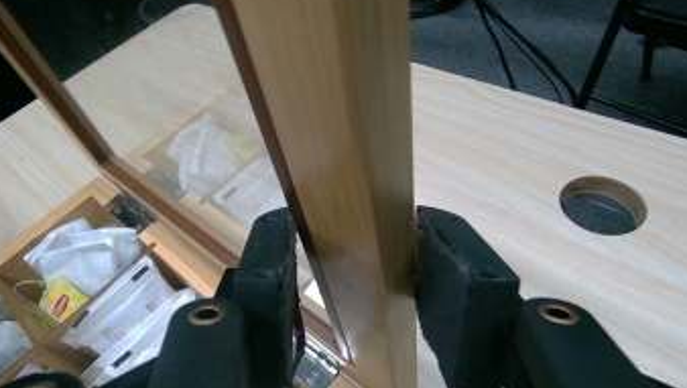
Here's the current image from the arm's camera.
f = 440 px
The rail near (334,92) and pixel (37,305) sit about 10 inches from each other.
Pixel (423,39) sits 63 inches from the camera.
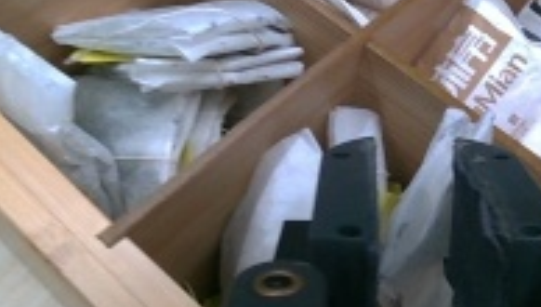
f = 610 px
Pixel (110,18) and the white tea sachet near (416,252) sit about 4 inches from each other.
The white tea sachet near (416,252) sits 4 inches from the camera.
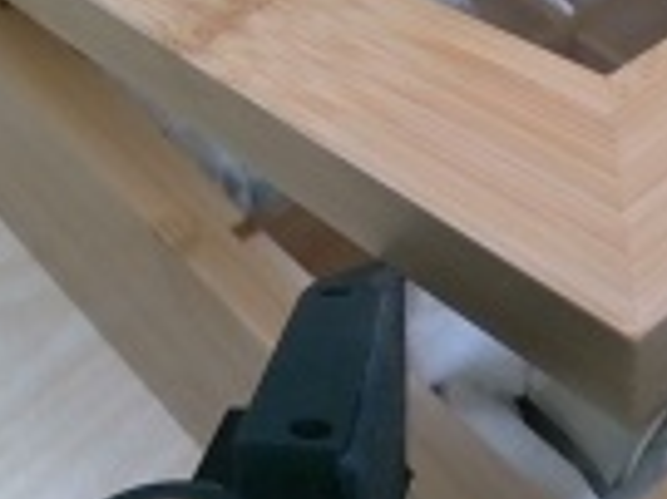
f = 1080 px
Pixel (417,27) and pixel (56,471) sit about 6 inches from each other.
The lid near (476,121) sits 4 inches from the camera.
